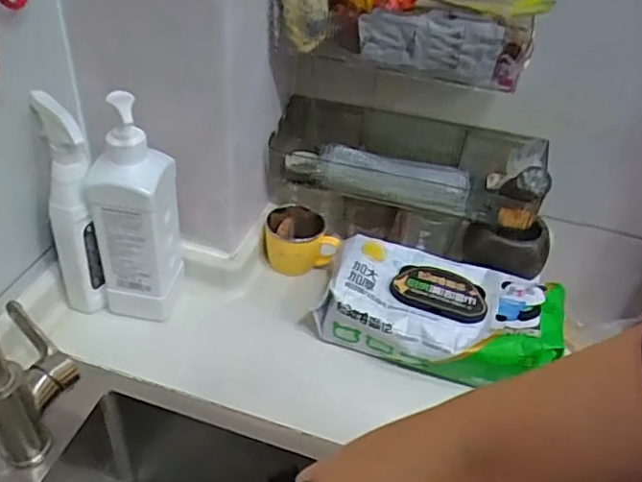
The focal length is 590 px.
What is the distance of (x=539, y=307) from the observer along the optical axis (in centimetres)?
65.6

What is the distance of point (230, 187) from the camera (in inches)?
29.56

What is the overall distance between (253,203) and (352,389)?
27.1 cm

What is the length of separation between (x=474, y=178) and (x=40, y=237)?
56.2cm

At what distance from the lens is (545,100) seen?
2.145ft

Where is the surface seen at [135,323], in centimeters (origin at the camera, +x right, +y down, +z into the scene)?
(-23.0, 10.2, 72.2)

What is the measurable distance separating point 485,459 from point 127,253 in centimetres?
47.4

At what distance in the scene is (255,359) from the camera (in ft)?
2.339

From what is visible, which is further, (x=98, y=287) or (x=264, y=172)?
(x=264, y=172)

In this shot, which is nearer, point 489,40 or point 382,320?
point 489,40

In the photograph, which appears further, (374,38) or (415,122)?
(415,122)

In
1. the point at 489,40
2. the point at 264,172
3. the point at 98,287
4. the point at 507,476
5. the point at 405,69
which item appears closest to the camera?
the point at 507,476

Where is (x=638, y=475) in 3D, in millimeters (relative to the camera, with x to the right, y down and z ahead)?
(155, 114, 291)

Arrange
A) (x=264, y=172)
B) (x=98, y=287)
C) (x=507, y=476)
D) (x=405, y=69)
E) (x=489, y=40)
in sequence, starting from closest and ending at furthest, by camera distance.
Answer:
(x=507, y=476)
(x=489, y=40)
(x=405, y=69)
(x=98, y=287)
(x=264, y=172)

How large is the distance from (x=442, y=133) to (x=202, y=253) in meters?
0.377

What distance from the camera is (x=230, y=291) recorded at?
2.491ft

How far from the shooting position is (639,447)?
0.929ft

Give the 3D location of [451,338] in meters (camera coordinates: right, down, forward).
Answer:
(0.143, 0.107, 0.650)

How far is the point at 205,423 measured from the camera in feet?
2.080

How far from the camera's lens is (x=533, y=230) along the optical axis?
0.736m

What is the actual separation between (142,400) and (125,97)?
0.325 metres

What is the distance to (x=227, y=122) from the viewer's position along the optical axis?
69.3cm

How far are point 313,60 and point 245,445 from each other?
0.442m
